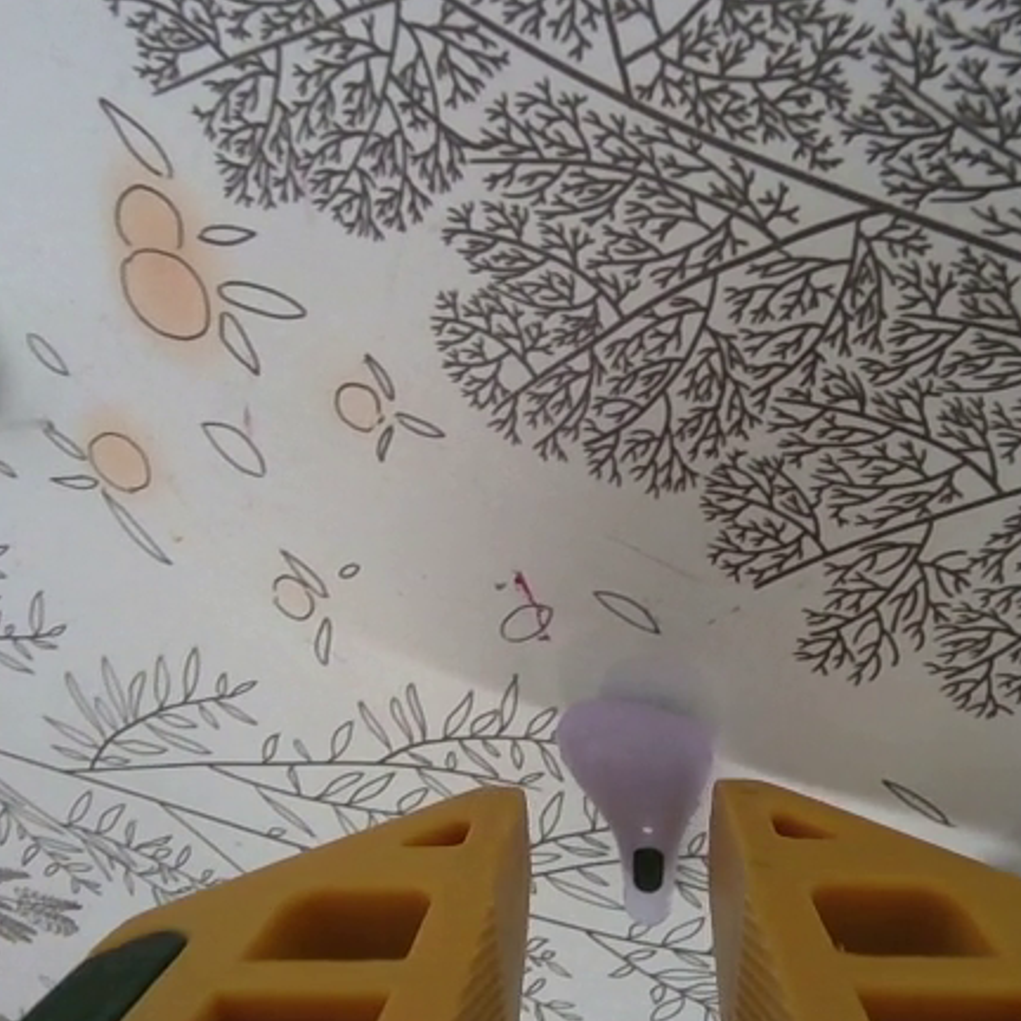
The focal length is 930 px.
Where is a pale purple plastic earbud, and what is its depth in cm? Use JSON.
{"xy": [634, 771], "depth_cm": 10.0}
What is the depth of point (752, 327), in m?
0.082
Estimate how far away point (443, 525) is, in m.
0.101
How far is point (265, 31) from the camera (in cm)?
8.4
